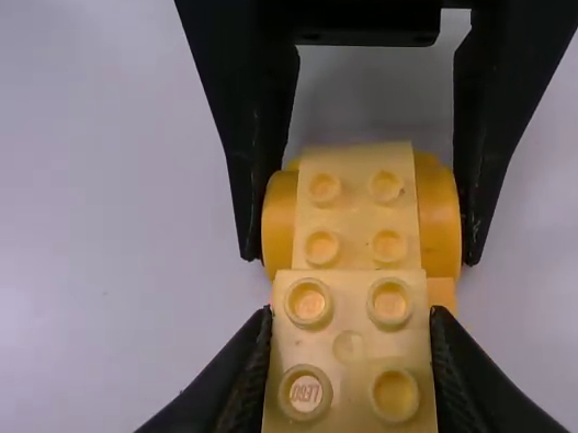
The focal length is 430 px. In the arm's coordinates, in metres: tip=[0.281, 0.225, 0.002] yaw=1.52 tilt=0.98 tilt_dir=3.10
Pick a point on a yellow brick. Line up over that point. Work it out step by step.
Yellow brick: at (350, 372)
Where the gripper would land: (353, 332)
Gap right in the image: about -0.001 m
Gap up in the image: about -0.009 m
Image right, in the arm's axes = (cos(yaw), sin(yaw)) = (cos(1.52), sin(1.52)) = (0.051, 0.999)
Image up, in the arm's axes = (-sin(yaw), cos(yaw)) = (-0.999, 0.051)
Move = gap right * image right + gap up * image up = -0.001 * (0.051, 0.999) + (-0.009) * (-0.999, 0.051) = (0.009, -0.001) m
New position = tip + move = (0.281, 0.225) + (0.009, -0.001) = (0.290, 0.224) m
Distance to move = sqrt(0.009^2 + (-0.001)^2) = 0.009 m
Lined up already (within 0.02 m)? 0.009 < 0.02, so yes
